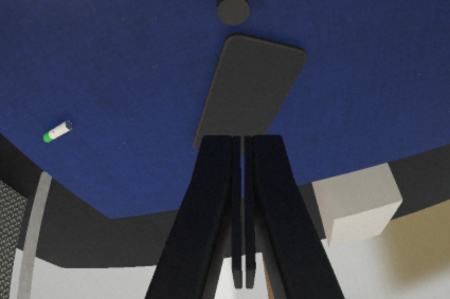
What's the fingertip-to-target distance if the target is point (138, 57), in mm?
approx. 164 millimeters
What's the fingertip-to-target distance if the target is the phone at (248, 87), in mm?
approx. 158 millimeters
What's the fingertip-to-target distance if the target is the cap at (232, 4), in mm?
approx. 115 millimeters
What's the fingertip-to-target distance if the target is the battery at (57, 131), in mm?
approx. 253 millimeters
